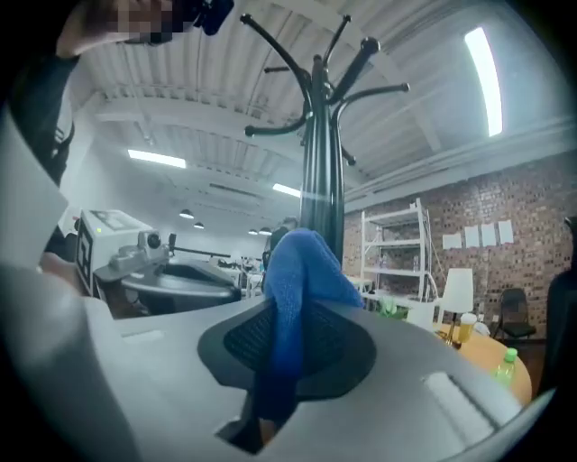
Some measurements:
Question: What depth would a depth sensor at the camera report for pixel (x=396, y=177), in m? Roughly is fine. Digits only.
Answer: 2.0

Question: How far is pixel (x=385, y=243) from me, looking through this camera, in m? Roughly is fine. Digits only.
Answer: 1.8

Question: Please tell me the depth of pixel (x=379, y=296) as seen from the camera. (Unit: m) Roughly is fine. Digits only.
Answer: 1.8

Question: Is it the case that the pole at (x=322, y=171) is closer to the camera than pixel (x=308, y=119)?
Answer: yes

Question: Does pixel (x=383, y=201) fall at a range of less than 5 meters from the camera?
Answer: yes

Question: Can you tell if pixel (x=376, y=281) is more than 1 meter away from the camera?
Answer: yes

